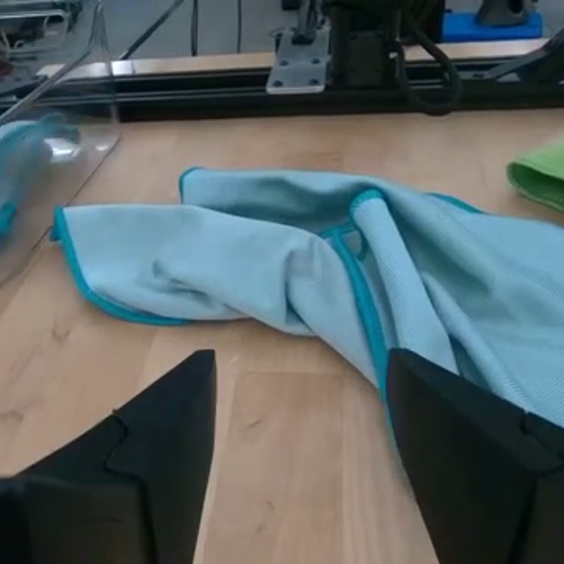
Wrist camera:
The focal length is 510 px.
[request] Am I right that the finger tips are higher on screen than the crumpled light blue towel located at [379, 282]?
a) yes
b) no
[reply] b
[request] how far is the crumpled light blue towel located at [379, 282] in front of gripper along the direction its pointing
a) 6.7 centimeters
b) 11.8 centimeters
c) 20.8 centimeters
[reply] b
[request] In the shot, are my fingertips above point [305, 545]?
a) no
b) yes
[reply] b
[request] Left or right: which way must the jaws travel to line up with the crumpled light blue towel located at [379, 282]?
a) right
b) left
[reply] a
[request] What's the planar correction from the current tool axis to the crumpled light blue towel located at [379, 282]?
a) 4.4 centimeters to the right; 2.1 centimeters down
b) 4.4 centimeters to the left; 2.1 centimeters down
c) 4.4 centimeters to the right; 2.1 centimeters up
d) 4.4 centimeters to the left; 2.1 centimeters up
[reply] a
